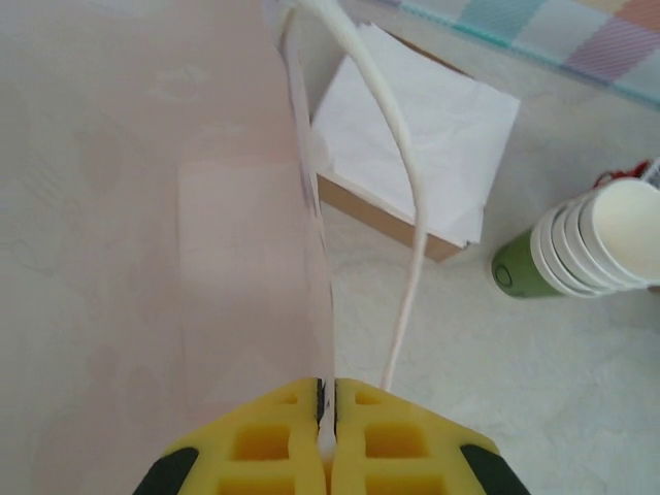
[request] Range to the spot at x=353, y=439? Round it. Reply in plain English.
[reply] Estimated at 6 cm.
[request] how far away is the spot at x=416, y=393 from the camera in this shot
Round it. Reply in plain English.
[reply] About 43 cm.
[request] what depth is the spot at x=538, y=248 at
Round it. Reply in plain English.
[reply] Roughly 38 cm from the viewpoint.
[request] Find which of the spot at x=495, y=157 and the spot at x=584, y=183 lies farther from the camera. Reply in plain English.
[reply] That's the spot at x=584, y=183.
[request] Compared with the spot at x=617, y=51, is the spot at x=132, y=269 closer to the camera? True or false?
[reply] true
